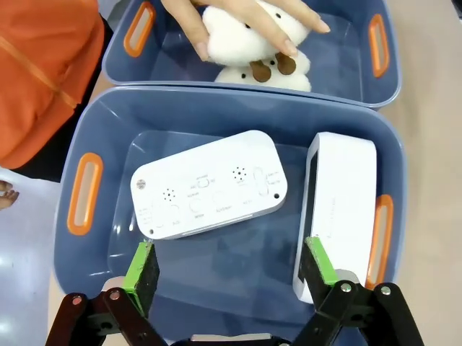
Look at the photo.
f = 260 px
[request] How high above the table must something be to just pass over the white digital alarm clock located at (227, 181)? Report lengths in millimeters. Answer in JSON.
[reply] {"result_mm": 63}
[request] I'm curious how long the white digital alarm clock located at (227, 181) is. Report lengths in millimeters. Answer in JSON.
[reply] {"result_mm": 133}
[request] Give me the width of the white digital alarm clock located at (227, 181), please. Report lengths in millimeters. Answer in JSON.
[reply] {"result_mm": 70}
